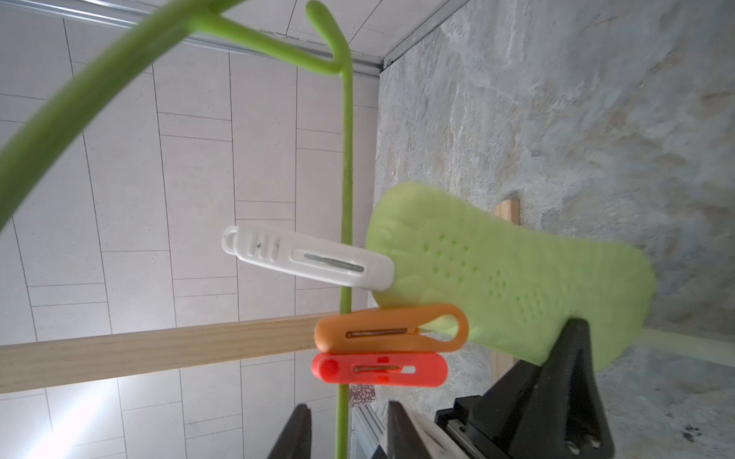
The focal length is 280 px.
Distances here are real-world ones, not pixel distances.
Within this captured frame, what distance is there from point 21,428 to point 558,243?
94.6 centimetres

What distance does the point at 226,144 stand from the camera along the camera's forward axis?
1.912 ft

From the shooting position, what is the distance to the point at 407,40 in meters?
0.55

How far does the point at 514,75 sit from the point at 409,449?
0.38 m

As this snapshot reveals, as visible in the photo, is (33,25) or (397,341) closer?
(397,341)

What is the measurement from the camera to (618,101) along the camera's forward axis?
0.26 metres

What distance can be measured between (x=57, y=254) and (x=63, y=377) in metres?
0.52

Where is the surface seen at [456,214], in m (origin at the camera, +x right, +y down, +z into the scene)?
(0.040, -0.006, 0.134)

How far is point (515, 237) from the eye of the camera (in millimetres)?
149

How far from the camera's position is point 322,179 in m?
0.67

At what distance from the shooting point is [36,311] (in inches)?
19.09

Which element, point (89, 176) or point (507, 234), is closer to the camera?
point (507, 234)

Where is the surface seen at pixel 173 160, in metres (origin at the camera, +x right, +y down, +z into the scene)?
(-0.390, -0.128, 0.547)

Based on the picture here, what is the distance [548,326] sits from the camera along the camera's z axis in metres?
0.16

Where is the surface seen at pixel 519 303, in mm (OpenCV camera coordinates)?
(77, 36, 150)

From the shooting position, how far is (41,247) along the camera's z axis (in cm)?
47.8

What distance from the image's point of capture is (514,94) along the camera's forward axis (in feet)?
1.14

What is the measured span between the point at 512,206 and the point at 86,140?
0.70 metres

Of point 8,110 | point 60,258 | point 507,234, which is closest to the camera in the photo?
point 507,234

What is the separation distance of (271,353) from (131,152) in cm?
53.1

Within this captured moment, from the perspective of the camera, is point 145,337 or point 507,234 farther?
point 145,337

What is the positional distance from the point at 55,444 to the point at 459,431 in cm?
84.6

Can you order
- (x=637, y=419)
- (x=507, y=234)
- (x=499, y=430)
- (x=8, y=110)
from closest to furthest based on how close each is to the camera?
(x=507, y=234), (x=499, y=430), (x=637, y=419), (x=8, y=110)
